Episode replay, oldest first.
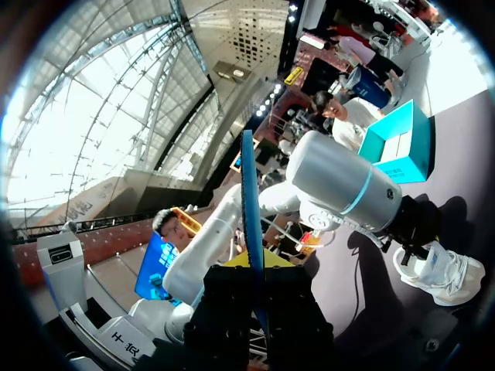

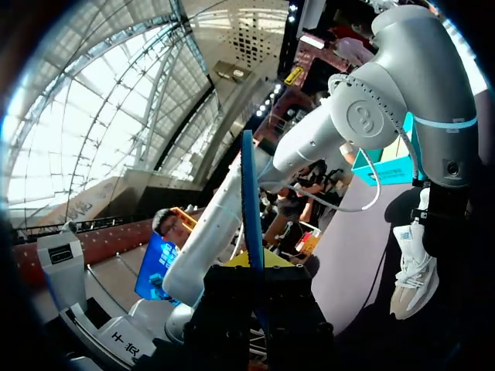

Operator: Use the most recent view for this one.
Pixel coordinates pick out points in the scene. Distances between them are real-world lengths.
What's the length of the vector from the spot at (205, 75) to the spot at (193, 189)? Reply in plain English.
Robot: The real-world distance between the spot at (205, 75) and the spot at (193, 189) is approximately 16.1 feet.
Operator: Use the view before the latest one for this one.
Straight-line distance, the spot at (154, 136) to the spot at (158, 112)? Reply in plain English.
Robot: The spot at (154, 136) and the spot at (158, 112) sit about 2.5 feet from each other.
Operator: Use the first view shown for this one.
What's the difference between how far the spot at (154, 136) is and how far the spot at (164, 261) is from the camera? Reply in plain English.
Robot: How much farther the spot at (154, 136) is than the spot at (164, 261) from the camera: 9.7 feet.
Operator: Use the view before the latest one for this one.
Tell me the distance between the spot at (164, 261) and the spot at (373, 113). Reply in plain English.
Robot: The spot at (373, 113) lies at a distance from the spot at (164, 261) of about 7.2 feet.
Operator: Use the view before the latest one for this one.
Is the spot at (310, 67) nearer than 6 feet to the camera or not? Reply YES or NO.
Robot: NO.
